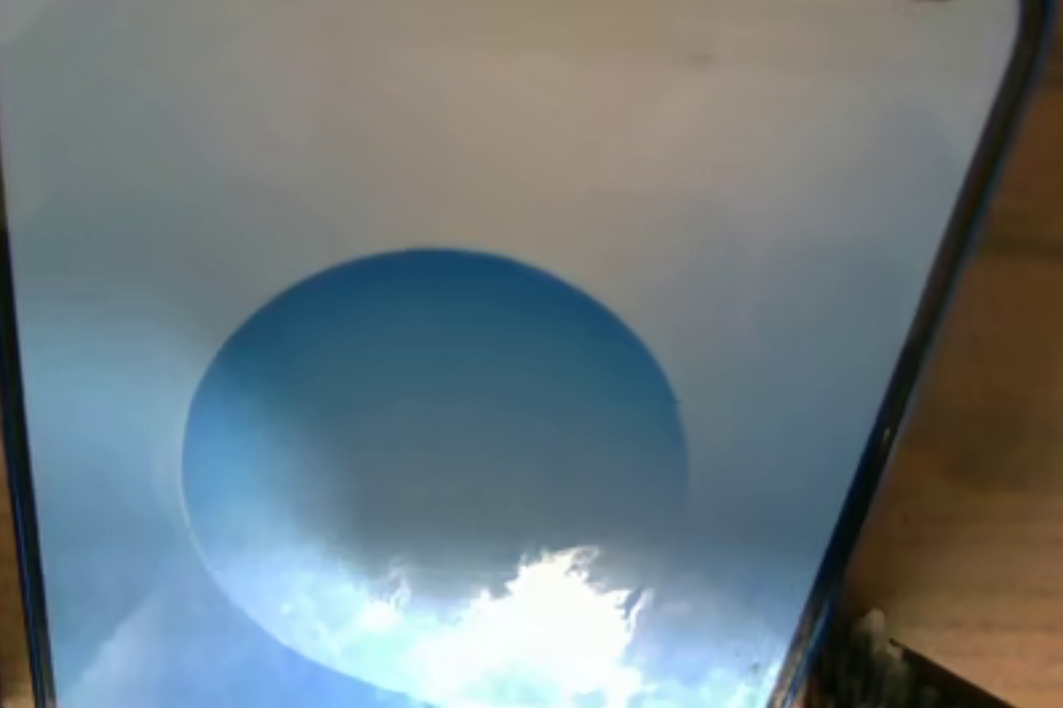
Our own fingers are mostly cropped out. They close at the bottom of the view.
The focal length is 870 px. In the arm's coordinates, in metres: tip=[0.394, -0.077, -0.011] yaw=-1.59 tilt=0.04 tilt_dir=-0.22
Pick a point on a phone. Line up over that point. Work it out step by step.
Phone: pixel (487, 180)
Spot straight below the gripper: (404, 679)
Error right in the image ≈ 0.006 m
Error up in the image ≈ 0.056 m
Image right, in the arm's axes = (cos(yaw), sin(yaw)) = (cos(-1.59), sin(-1.59)) = (-0.019, -1.000)
Image up, in the arm's axes = (-sin(yaw), cos(yaw)) = (1.000, -0.019)
Move = error right * image right + error up * image up = 0.006 * (-0.019, -1.000) + 0.056 * (1.000, -0.019) = (0.056, -0.007) m
New position = tip + move = (0.394, -0.077) + (0.056, -0.007) = (0.450, -0.084) m
Length of the move = sqrt(0.056^2 + (-0.007)^2) = 0.056 m
Already lined up (within 0.02 m)? 0.056 >= 0.02, so no
